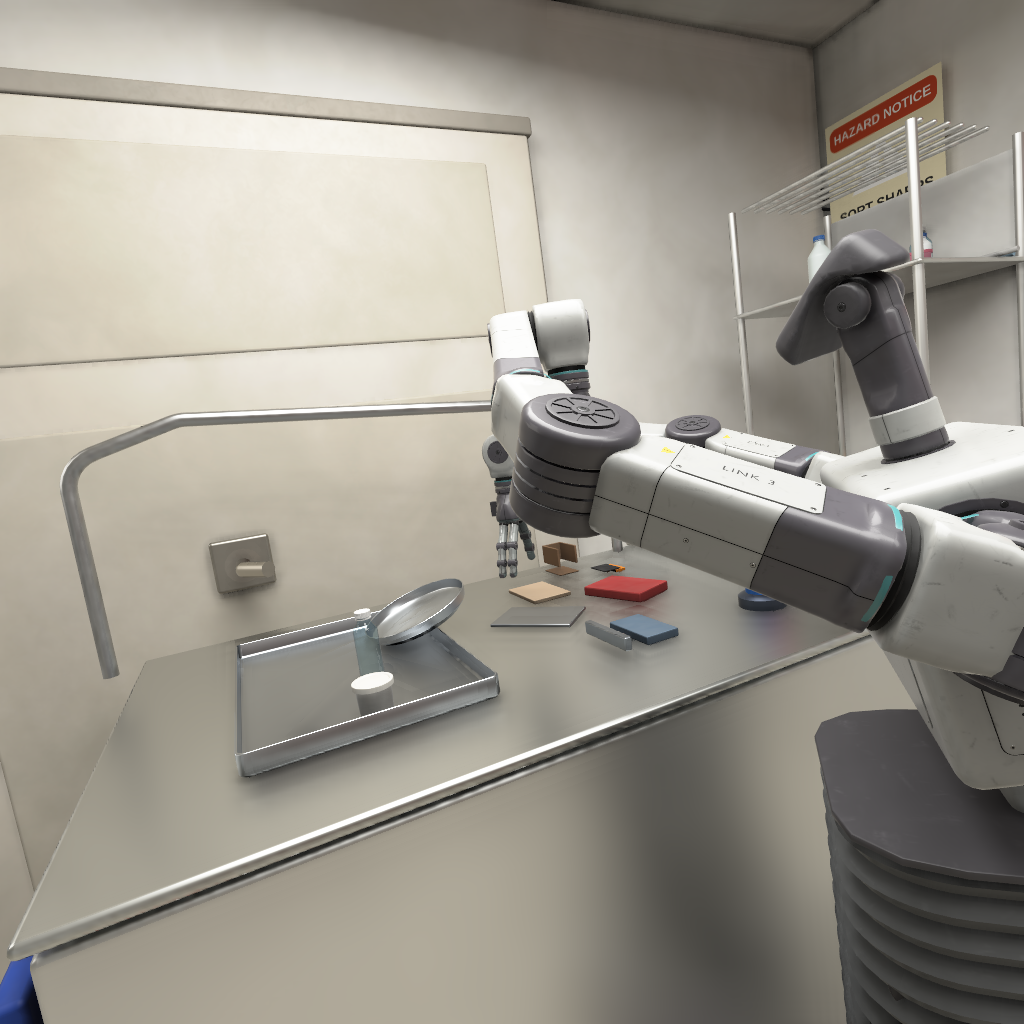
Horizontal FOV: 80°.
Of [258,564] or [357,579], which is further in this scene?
[357,579]

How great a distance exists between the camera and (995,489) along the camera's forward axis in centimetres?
48.4

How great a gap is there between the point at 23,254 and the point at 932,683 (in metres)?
2.03

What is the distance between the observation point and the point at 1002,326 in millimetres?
1893

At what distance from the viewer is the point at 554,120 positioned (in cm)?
217.5

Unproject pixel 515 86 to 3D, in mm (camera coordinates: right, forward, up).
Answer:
(12, 2106, 1478)

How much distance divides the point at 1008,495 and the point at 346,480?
5.453 feet

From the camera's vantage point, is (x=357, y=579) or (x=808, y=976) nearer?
(x=808, y=976)

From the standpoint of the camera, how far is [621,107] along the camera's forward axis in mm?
2286

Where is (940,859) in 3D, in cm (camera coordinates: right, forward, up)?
(40.2, 56.9, -32.6)

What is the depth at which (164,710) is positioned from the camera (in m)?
1.07

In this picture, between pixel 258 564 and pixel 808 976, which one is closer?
pixel 808 976

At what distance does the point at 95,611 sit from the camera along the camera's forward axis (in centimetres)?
131.0

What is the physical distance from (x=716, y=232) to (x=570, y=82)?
811 mm

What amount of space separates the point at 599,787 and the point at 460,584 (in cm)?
60.4

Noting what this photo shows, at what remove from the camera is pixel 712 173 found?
97.64 inches

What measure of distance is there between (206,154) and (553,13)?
1.35 meters

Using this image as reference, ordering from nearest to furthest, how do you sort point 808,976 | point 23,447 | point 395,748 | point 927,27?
1. point 395,748
2. point 808,976
3. point 23,447
4. point 927,27

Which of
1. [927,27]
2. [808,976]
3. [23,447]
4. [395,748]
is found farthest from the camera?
[927,27]

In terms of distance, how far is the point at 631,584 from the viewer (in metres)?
1.39

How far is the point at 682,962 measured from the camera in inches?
35.47

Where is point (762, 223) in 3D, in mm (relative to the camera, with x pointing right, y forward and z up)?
(1076, 2606, 1240)

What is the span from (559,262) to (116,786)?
2.02 meters
